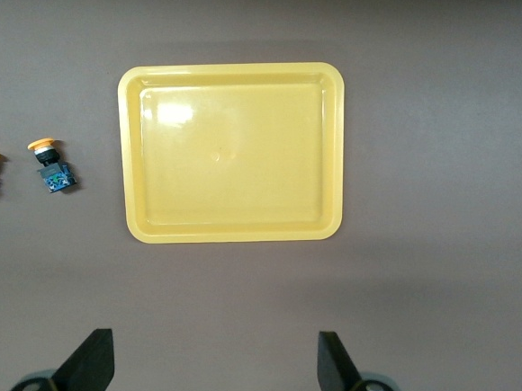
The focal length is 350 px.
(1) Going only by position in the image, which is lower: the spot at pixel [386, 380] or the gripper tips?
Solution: The spot at pixel [386, 380] is lower in the image.
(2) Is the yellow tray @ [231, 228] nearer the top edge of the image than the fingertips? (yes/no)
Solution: Yes.
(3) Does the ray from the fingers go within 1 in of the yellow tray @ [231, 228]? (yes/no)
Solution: Yes.
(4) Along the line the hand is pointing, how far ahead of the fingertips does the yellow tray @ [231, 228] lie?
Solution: 0.40 m more.
